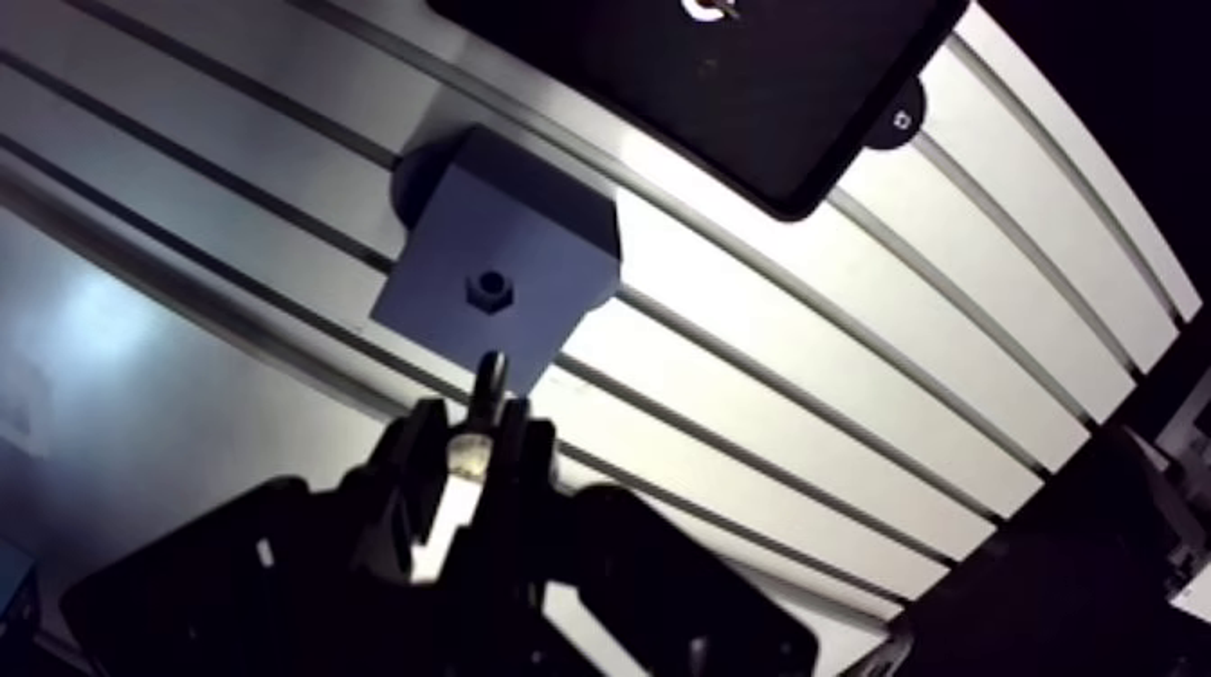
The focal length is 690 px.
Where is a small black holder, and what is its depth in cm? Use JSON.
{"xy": [510, 261], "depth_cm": 25.5}
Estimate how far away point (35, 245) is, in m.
0.300
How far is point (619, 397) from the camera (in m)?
0.374
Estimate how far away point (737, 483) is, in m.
0.405
